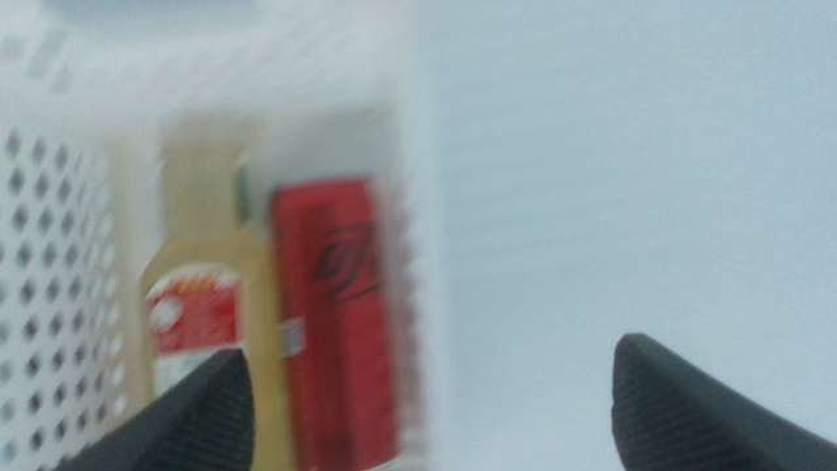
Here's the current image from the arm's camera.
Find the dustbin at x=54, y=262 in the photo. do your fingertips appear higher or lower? lower
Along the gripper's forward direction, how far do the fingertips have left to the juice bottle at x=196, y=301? 12.7 centimeters
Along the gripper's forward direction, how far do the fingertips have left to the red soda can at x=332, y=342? 13.1 centimeters
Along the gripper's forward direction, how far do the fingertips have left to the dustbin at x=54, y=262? 14.6 centimeters
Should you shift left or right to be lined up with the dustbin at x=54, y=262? left
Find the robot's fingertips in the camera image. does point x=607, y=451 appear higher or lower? lower
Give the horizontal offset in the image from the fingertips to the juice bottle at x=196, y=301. 9.9 centimeters to the left
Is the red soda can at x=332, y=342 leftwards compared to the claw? yes
